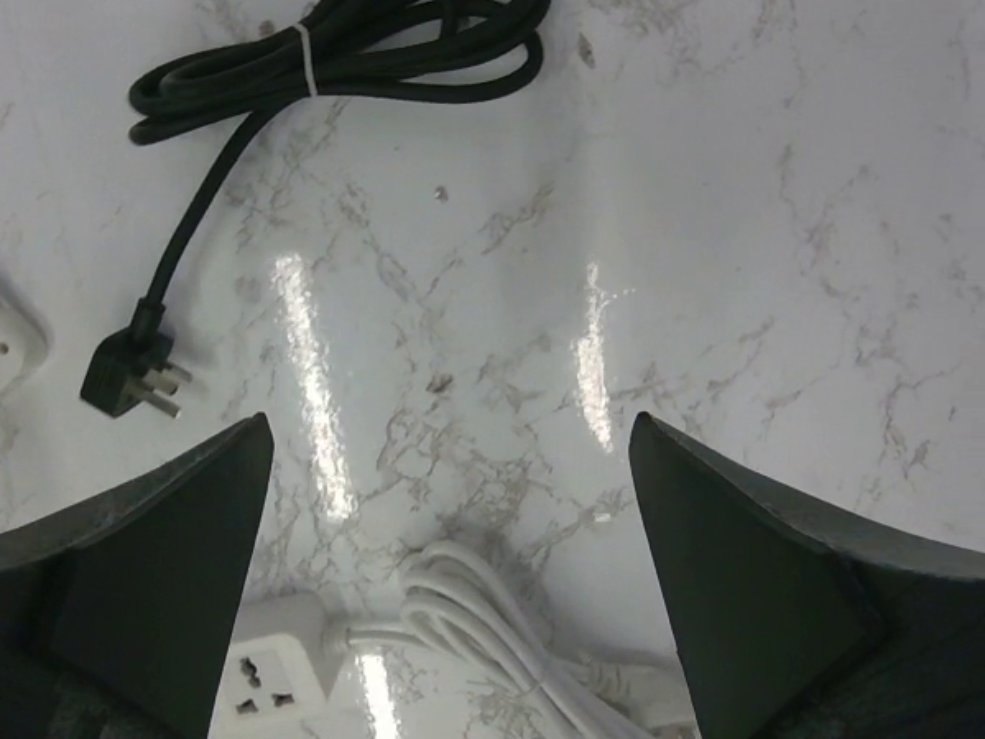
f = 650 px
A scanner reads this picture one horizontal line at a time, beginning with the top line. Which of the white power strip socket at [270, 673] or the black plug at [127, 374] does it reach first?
The black plug
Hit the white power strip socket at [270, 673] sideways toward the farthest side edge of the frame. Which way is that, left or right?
Right
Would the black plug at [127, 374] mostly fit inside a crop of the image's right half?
No
